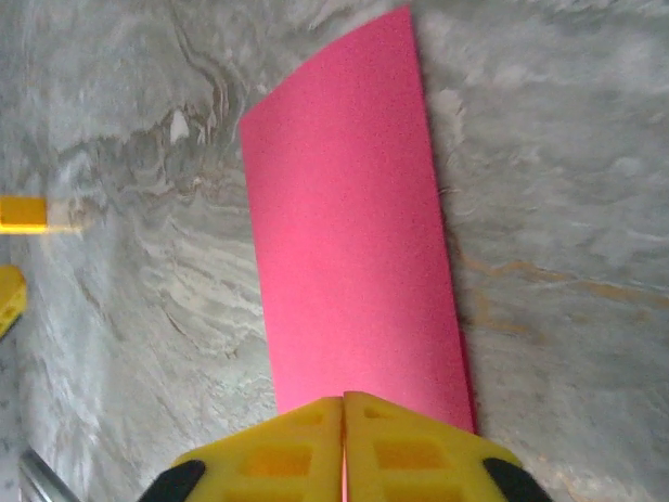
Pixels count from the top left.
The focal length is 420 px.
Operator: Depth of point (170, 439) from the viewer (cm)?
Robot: approximately 25.9 centimetres
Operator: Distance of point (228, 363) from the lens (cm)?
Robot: approximately 20.9 centimetres
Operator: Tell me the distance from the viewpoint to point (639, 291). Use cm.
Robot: approximately 9.1 centimetres
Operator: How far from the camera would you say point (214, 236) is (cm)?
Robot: approximately 21.4 centimetres
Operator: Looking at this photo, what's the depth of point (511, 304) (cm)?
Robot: approximately 11.1 centimetres
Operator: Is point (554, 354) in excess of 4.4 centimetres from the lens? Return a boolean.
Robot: true
